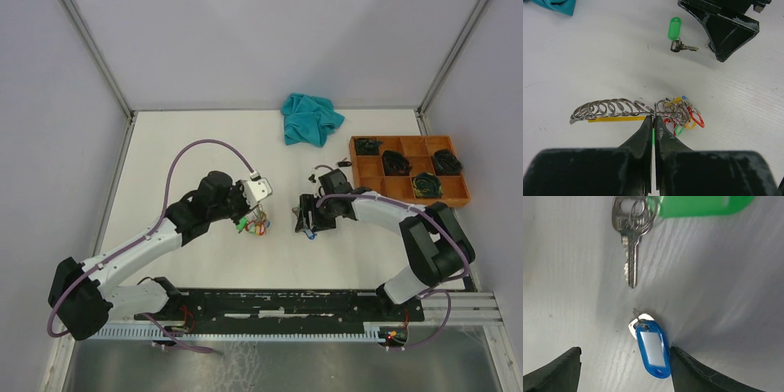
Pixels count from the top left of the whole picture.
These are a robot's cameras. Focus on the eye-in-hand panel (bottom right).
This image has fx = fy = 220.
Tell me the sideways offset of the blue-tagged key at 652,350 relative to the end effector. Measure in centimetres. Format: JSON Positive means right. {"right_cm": 1.9}
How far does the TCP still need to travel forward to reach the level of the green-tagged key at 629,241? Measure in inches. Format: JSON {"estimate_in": 1.4}
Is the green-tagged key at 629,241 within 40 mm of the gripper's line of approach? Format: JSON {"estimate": false}
